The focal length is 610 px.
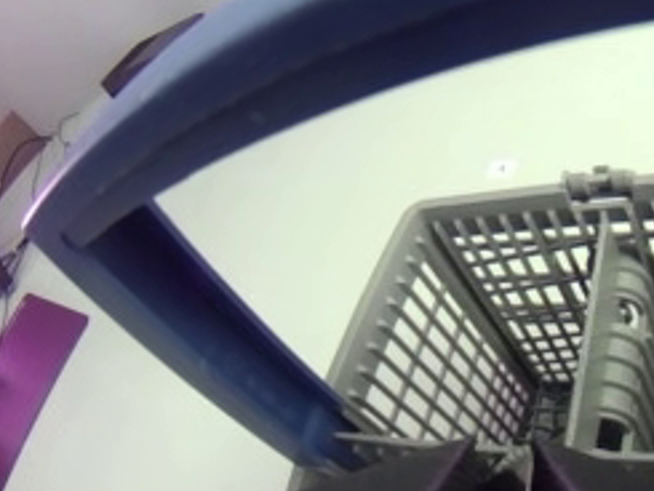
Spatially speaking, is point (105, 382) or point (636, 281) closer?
point (636, 281)

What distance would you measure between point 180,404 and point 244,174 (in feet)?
0.760

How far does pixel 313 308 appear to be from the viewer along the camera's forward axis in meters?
0.371

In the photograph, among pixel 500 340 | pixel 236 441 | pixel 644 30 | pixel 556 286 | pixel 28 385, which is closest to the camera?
pixel 556 286

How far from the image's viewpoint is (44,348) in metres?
0.591

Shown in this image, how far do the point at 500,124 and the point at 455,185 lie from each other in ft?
0.191

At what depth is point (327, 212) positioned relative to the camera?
1.417 ft

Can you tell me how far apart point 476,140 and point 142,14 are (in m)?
0.971

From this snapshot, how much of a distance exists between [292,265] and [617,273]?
279 mm

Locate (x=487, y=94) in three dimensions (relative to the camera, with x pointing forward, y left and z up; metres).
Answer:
(0.418, -0.111, 0.110)

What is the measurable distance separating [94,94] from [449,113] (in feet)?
4.471

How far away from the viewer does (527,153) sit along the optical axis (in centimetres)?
35.1

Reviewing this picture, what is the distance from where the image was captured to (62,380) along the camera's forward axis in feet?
1.723

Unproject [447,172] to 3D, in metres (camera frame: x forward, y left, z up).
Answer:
(0.384, -0.076, 0.048)

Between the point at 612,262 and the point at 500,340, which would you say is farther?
the point at 500,340

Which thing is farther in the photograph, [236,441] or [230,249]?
[230,249]

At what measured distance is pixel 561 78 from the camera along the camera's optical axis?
38.4cm

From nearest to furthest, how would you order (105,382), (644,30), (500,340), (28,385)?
(500,340), (644,30), (105,382), (28,385)

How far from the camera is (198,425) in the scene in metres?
0.366

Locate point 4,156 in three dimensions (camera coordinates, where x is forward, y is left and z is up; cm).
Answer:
(197.0, 119.9, 33.0)

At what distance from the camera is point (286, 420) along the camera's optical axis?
133 millimetres

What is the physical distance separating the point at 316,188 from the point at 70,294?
0.340 meters

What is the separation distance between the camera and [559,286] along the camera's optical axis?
17.9 cm
